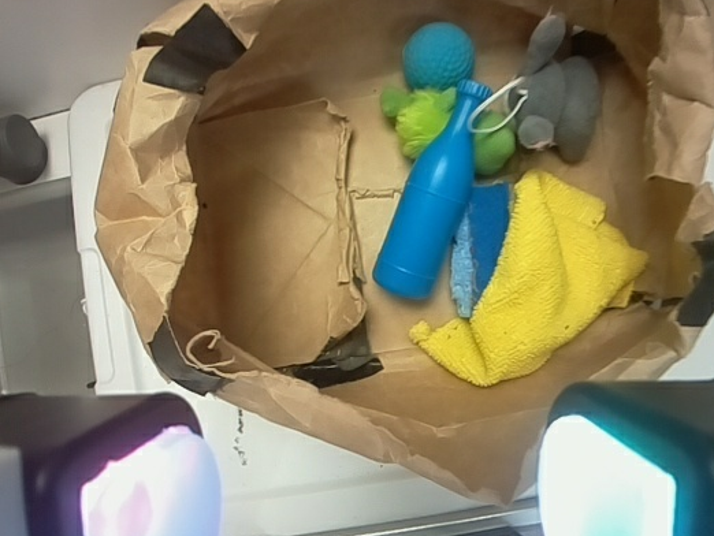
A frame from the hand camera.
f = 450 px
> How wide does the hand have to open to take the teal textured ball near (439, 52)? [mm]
39mm
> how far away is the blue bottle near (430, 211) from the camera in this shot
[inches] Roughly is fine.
9in
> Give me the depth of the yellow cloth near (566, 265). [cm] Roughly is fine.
23cm
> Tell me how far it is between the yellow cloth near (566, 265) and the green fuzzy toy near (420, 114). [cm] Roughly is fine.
11cm
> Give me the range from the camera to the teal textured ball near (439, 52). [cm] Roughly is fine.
24cm
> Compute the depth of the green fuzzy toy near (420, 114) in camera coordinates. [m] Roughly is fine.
0.24m
